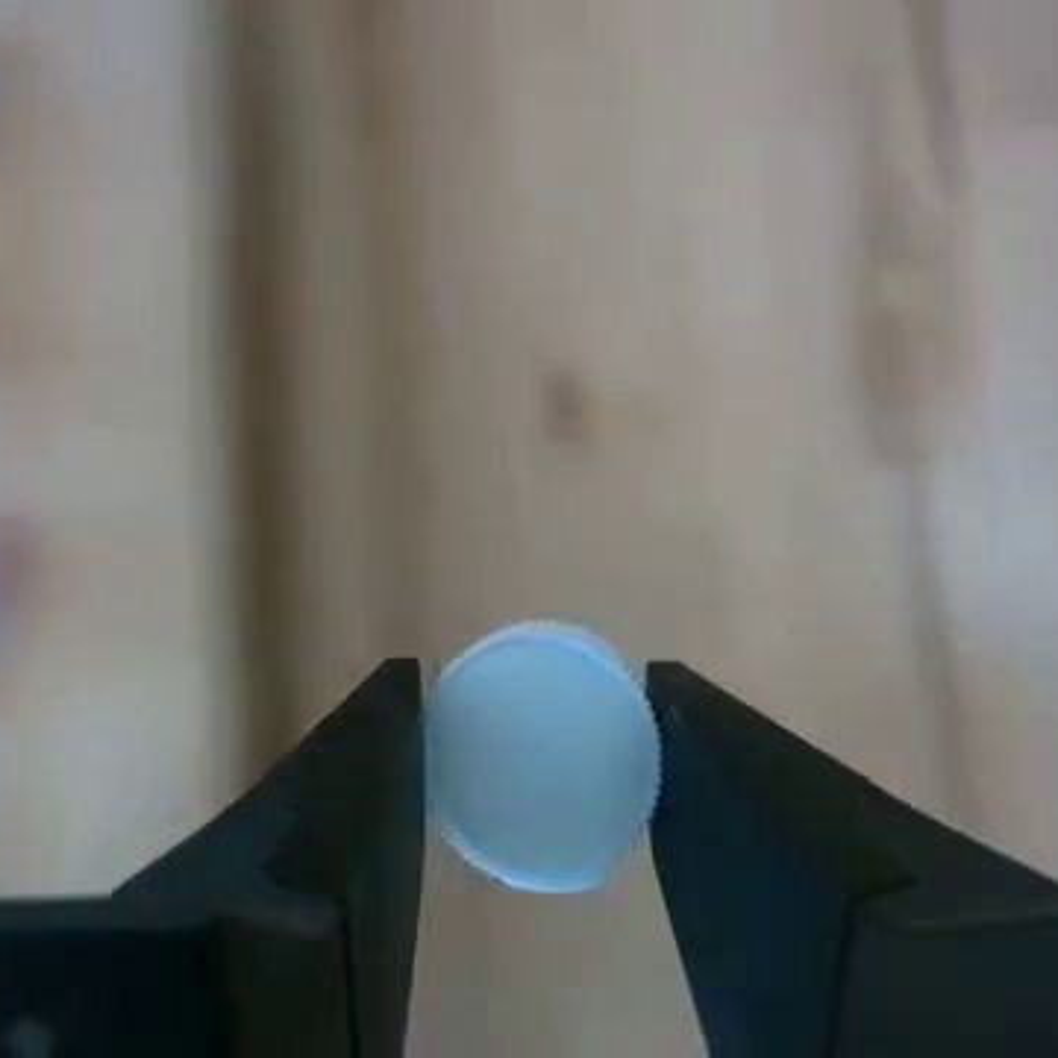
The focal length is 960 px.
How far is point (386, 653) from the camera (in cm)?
21.5
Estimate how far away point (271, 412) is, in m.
0.23
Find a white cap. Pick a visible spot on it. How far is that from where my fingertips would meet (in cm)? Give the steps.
Where the fingertips would meet: at (537, 704), depth ≈ 11.0 cm
White cap: at (536, 724), depth ≈ 9.9 cm
Ahead = object depth − fingertip depth = 9.9 − 11.0 = -1.1 cm
Right of the fingertips ≈ -0.1 cm
Down from the fingertips ≈ 0.0 cm
Distance = √(ahead² + right² + down²) = √((-1.1)² + (-0.1)² + 0.0²) = 1.1 cm
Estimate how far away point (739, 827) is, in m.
0.08
